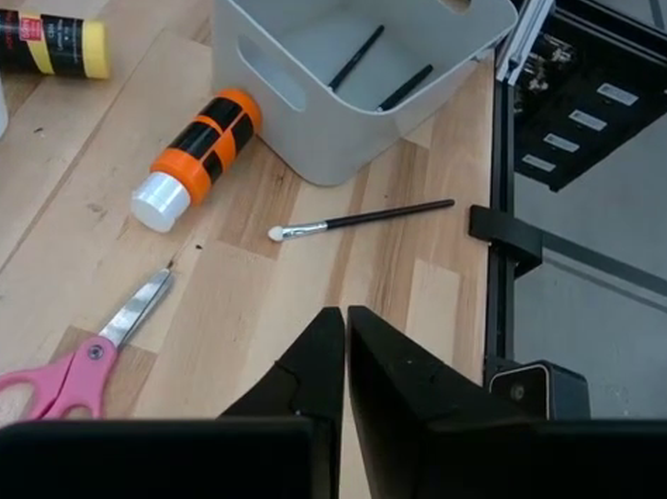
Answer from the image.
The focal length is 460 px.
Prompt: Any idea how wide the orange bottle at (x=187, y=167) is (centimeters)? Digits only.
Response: 3.1

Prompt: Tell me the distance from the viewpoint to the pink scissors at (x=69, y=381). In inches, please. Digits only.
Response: 8.3

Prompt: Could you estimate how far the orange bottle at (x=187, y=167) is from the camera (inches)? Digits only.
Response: 9.9

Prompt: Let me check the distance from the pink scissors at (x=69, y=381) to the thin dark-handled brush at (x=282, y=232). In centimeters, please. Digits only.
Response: 13.9

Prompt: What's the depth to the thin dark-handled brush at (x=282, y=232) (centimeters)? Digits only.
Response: 28.2

